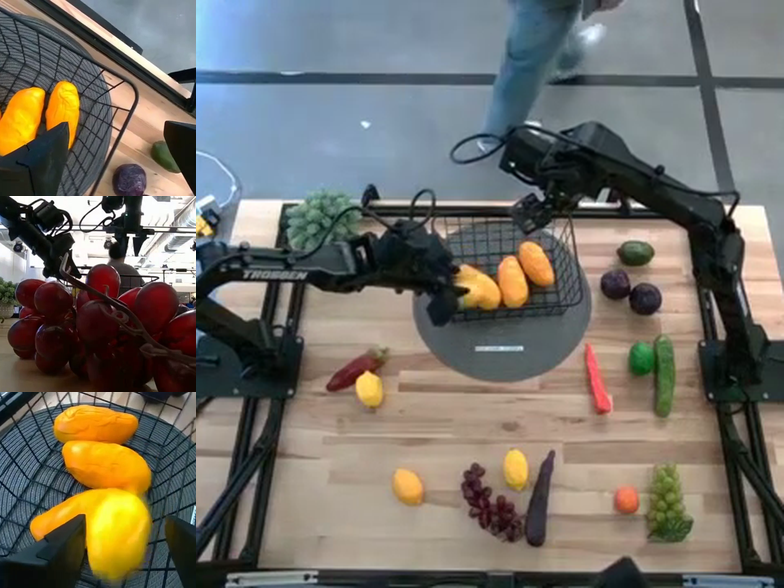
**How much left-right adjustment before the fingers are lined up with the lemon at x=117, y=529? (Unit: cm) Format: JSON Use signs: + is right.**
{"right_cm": -0.7}

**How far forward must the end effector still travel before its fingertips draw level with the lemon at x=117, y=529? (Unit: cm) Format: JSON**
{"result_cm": 1.6}

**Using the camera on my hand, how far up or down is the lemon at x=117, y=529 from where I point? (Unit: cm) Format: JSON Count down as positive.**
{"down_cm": 1.4}

